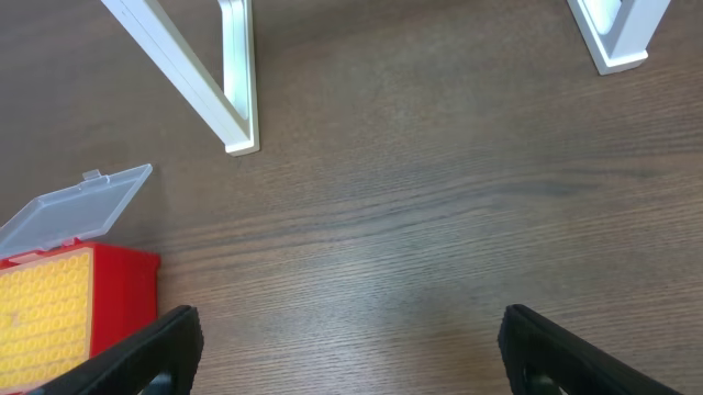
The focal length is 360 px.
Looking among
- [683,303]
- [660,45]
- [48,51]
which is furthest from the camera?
[48,51]

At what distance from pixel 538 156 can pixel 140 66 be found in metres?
0.374

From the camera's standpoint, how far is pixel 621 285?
0.214 m

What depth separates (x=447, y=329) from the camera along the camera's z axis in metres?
0.229

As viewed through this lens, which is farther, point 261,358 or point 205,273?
point 205,273

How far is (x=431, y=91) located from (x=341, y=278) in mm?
157

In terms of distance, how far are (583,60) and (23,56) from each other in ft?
1.842

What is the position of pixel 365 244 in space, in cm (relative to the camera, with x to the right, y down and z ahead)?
(1.1, 3.1, 25.7)

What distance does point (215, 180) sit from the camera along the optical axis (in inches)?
11.85

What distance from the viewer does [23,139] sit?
368 millimetres

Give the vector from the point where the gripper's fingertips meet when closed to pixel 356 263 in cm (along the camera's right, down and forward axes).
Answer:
(0.4, 1.4, 15.5)

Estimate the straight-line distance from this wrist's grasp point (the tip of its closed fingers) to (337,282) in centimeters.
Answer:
15.7

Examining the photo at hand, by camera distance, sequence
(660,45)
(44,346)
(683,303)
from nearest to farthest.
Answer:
(683,303) < (44,346) < (660,45)

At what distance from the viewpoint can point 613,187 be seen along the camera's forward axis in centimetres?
23.0

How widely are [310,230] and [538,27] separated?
0.764 ft

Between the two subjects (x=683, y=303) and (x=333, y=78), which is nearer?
(x=683, y=303)

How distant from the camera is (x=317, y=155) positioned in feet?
0.938

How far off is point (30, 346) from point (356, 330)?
0.210 metres

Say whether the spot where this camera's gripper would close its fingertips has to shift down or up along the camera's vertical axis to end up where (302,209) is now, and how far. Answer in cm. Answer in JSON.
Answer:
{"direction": "up", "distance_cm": 2.4}

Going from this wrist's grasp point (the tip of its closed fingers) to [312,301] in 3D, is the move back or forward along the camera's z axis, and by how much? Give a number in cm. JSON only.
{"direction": "forward", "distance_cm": 15.5}

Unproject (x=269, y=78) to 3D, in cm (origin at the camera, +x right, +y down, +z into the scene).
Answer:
(-7.1, -10.8, 31.9)

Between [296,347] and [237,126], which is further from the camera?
[237,126]

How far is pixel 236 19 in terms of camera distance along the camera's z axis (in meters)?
0.325

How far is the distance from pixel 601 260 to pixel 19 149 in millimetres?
521

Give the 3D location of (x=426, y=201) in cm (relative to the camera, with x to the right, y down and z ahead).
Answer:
(5.5, 0.1, 25.6)

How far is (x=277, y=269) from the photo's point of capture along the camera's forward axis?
10.50 inches

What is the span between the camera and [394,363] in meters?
0.230
